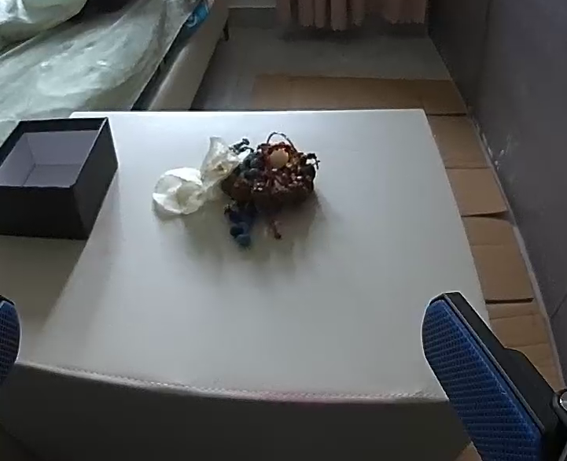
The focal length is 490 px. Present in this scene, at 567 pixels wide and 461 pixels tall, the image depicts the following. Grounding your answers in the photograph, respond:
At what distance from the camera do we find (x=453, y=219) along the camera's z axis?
39.8 cm

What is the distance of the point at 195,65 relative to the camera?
48.59 inches

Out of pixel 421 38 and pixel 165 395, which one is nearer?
pixel 165 395

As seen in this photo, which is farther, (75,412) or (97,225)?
(97,225)

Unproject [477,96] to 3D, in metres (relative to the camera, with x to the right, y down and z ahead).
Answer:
(0.561, -0.359, 1.264)

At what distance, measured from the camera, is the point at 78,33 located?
0.792 metres

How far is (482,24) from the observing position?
116.5 cm

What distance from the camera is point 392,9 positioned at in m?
1.691

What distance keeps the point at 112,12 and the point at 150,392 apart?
0.836 meters

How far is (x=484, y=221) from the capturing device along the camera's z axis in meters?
1.019

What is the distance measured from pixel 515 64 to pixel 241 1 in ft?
4.004

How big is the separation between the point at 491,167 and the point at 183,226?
3.223ft

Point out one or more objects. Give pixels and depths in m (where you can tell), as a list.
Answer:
- pale table (212, 311): 0.341 m
- open black box (47, 181)

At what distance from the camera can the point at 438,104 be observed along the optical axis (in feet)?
4.578

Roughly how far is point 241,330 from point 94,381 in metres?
0.105

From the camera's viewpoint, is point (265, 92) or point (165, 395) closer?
point (165, 395)

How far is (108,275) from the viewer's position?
0.365 m

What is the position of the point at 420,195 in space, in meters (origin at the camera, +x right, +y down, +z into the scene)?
(0.124, -0.029, 0.425)
